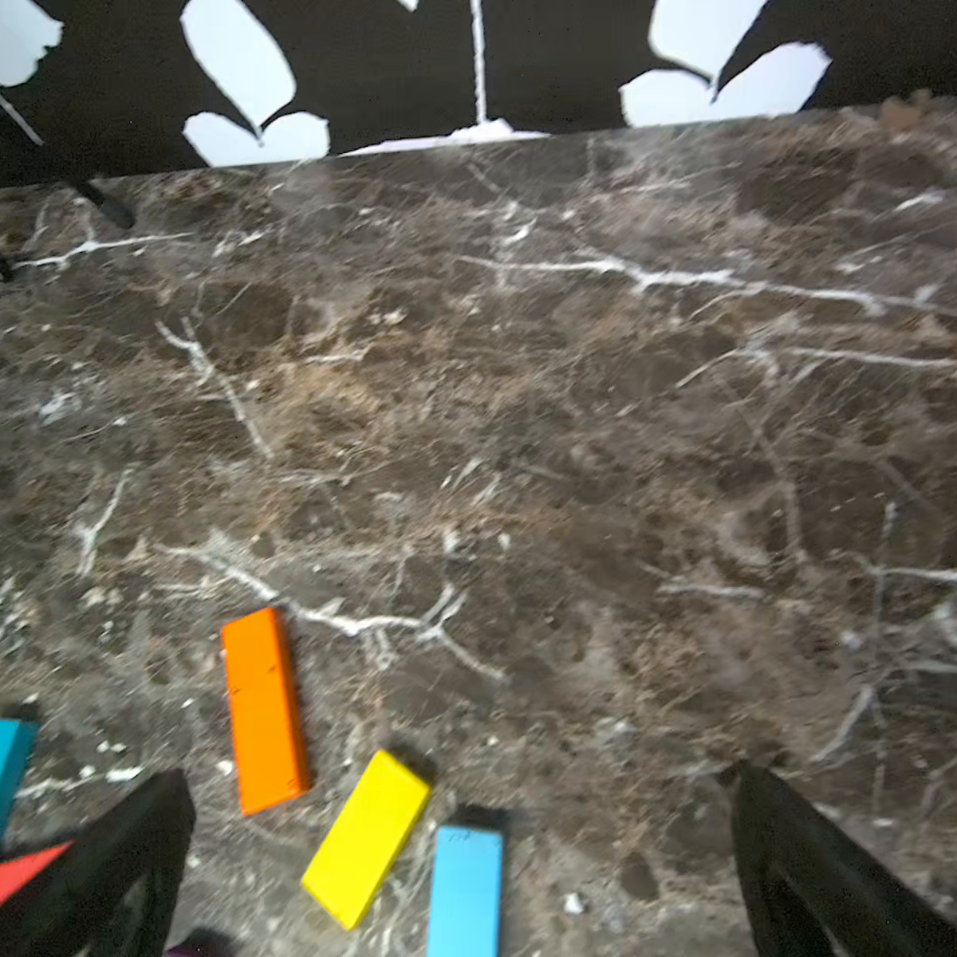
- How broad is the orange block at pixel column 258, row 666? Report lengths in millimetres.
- 34 millimeters
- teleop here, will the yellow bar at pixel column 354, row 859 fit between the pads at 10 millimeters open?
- no
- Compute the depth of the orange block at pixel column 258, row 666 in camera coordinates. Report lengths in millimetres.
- 280 millimeters
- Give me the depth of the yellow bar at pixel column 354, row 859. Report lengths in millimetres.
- 237 millimeters
